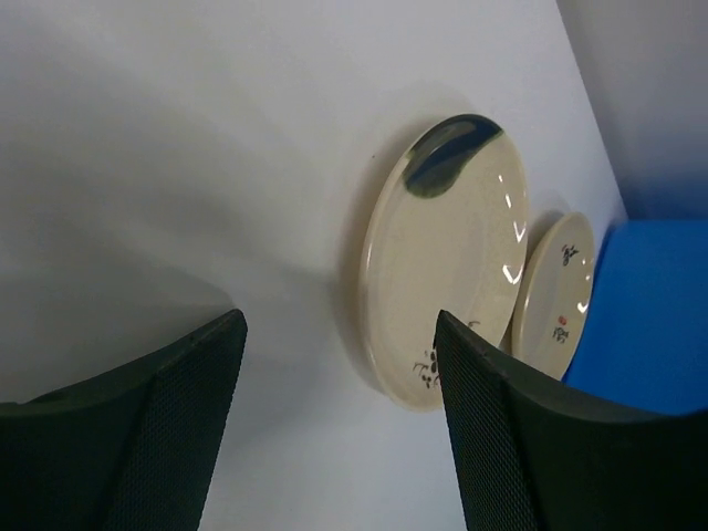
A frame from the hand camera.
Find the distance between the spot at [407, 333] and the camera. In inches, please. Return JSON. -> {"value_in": 8.7}
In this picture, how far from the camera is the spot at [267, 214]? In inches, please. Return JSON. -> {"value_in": 5.9}
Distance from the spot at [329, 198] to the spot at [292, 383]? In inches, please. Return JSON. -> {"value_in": 2.9}
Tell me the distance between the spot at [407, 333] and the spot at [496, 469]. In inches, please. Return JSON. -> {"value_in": 5.4}
